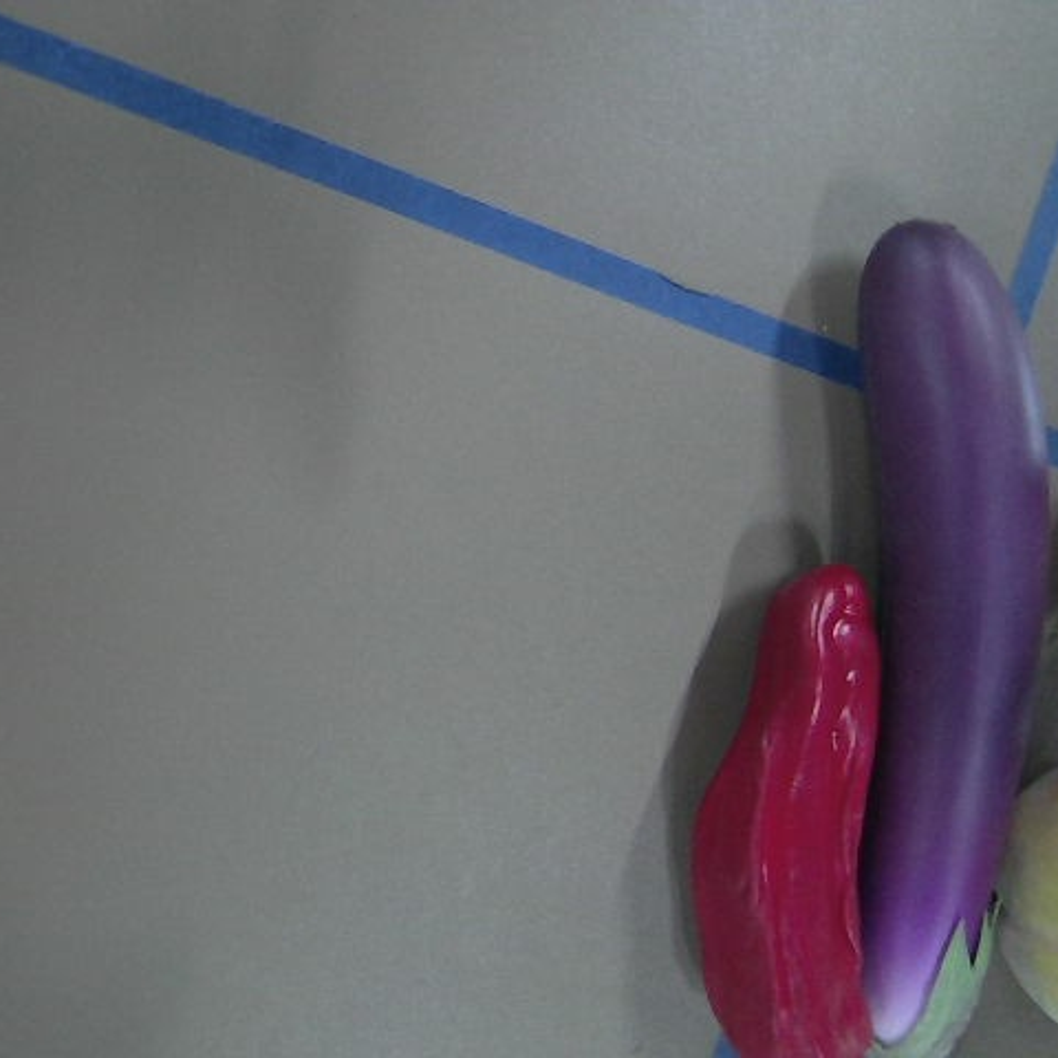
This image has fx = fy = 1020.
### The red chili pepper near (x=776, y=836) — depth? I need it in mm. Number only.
261

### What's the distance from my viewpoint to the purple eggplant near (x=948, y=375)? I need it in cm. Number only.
24.8

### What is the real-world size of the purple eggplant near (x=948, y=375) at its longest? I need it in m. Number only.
0.182

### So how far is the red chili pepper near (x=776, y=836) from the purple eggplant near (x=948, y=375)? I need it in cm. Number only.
12.2

